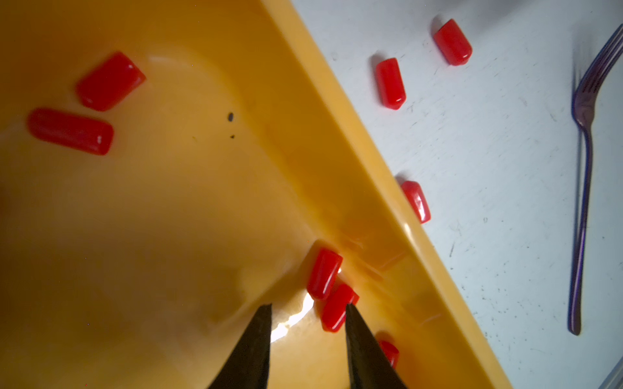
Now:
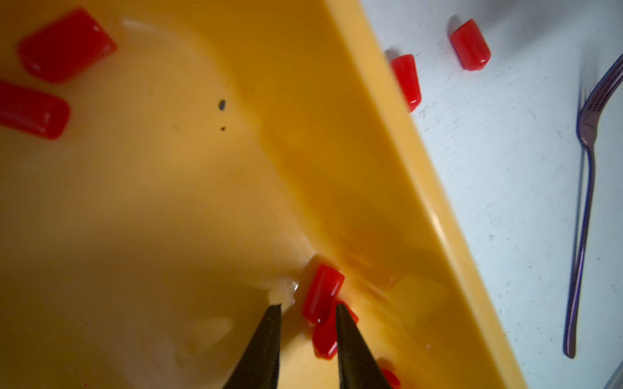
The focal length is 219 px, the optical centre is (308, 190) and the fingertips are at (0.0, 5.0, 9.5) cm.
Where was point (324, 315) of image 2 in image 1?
[327, 293]
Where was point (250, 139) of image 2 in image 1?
[255, 144]
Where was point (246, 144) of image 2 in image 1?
[252, 148]
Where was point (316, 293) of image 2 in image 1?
[318, 274]
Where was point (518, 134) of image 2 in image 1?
[508, 121]
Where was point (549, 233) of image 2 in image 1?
[547, 213]
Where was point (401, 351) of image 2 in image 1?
[399, 324]
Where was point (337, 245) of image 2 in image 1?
[335, 231]
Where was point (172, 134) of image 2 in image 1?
[191, 144]
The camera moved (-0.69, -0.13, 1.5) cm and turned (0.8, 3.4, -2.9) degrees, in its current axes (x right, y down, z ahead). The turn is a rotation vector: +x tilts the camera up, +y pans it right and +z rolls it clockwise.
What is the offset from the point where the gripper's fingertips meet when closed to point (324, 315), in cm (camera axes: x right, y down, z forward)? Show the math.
Match in image 1: (327, 293)
Lens distortion: small
Corrected for the turn = (327, 293) rotated by (-0.8, -3.4, 2.9) degrees = (309, 297)
Disparity in y = 297 - 315 = -18 px
Pixels from centre = 297 - 190 = 107 px
Depth = (focal length · move down - pixels from centre · move ahead) / disparity = (219 · (-0.13) - 107 · 1.5) / (-18) = (-28.47 - 160.5) / (-18) = -188.97 / (-18) = 10.5 cm
Right of the camera ≈ 0.8 cm
Down from the camera ≈ 5.7 cm
Offset = (right, down, depth) - fingertips = (0.8, 5.7, 10.5) - (0.0, 5.0, 9.5) = (0.8, 0.7, 1.0) cm
Between the fingers? maybe
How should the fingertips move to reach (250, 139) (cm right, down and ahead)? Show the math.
Match in image 1: (255, 144)
Lens distortion: small
Corrected for the turn = (255, 144) rotated by (-0.8, -3.4, 2.9) degrees = (244, 143)
Disparity in x = 244 - 250 = -6 px, too small to triangulate
Depth by eye ≈ 8.9 cm
Right of the camera ≈ -2.3 cm
Down from the camera ≈ -1.9 cm
Offset = (right, down, depth) - fingertips = (-2.3, -1.9, 8.9) - (0.0, 5.0, 9.5) = (-2.3, -6.9, -0.6) cm
Between the fingers? no
